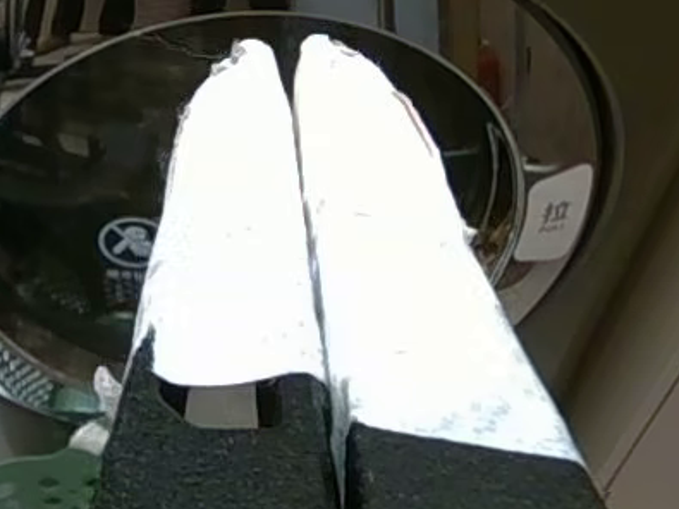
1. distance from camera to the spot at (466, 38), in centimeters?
71.5 cm
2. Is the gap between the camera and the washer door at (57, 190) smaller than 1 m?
yep
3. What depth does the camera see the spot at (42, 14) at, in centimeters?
63.8 cm
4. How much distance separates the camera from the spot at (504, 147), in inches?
31.6 in
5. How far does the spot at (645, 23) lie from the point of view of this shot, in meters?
0.728 m
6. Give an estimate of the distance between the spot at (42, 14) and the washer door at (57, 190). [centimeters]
16.3 cm
